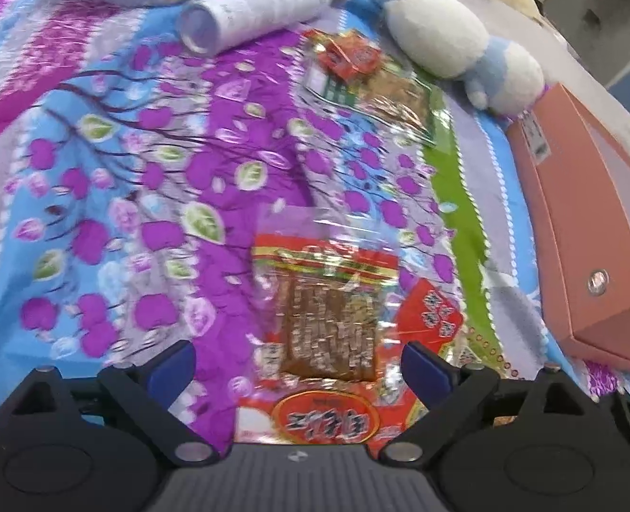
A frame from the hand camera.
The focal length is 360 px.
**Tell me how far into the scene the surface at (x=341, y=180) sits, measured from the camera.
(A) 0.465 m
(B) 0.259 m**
(B) 0.259 m

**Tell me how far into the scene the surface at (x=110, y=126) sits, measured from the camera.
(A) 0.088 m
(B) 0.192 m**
(B) 0.192 m

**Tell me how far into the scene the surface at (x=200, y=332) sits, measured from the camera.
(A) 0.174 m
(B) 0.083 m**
(A) 0.174 m

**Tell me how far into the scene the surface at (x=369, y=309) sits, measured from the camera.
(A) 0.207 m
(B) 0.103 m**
(A) 0.207 m

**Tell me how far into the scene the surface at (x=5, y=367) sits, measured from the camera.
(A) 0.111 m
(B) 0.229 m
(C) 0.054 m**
(A) 0.111 m

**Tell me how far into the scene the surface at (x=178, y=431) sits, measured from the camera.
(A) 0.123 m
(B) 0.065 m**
(B) 0.065 m

